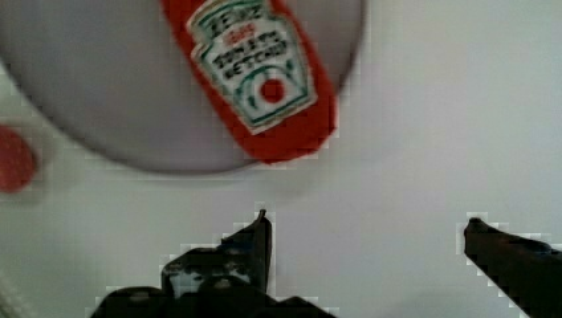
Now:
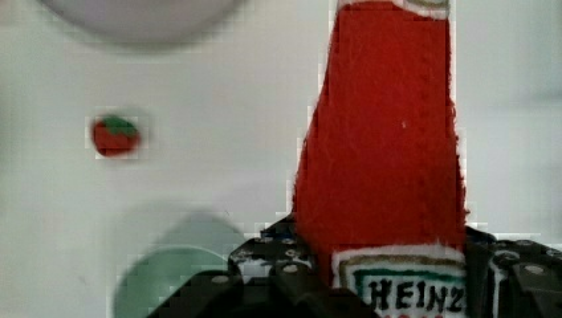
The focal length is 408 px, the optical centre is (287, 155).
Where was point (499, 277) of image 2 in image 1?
on the gripper
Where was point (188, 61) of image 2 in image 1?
out of view
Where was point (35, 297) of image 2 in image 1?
out of view
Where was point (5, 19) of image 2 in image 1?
out of view
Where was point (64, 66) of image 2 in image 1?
out of view
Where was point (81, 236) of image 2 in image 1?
out of view
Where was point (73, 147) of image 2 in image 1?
out of view
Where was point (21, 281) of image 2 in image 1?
out of view
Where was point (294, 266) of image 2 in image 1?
on the gripper
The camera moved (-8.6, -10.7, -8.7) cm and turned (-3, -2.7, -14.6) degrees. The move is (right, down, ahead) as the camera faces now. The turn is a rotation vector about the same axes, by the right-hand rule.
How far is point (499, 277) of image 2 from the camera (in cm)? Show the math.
In image 1: it moves with the camera, so can't triangulate
Depth ≈ 11.7 cm
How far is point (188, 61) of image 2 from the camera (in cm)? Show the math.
In image 1: out of view, so can't triangulate
Depth ≈ 36.3 cm
